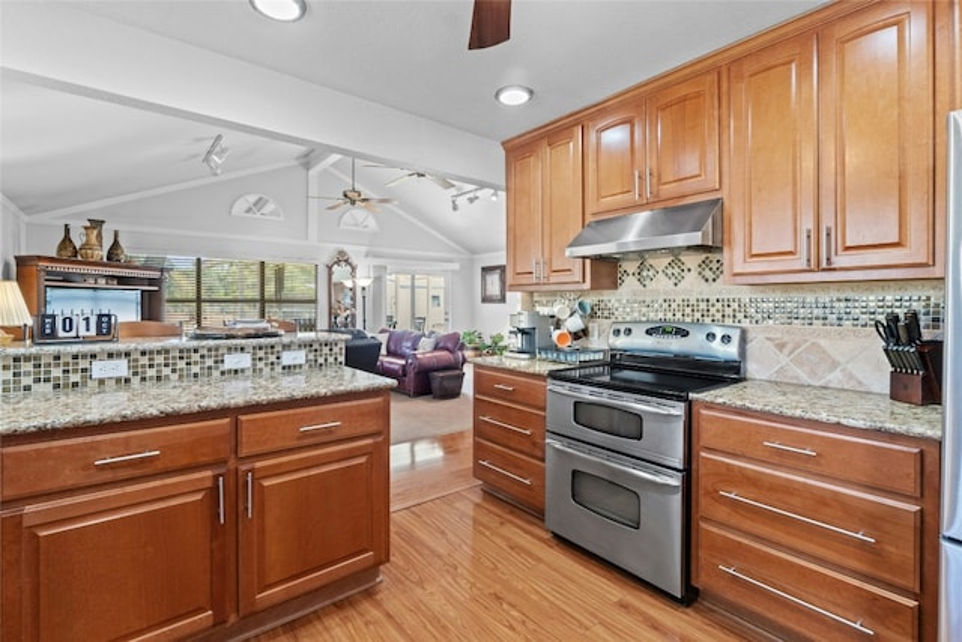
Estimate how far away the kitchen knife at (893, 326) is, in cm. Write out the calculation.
Edges: (892, 311), (895, 345)
Actual size parallel to the image plane: about 12.5 cm
Apparent size = sqrt((895 - 892)^2 + (345 - 311)^2) = 34 px
Focal length: about 470 px
Depth = focal length * actual size / apparent size = 470 * 12.5 / 34 = 172.8 cm
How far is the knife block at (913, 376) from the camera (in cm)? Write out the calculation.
Edges: (922, 341), (922, 405)
Actual size parallel to the image plane: about 23.1 cm
Apparent size = 405 - 341 = 64 px
Depth = focal length * actual size / apparent size = 470 * 23.1 / 64 = 169.6 cm
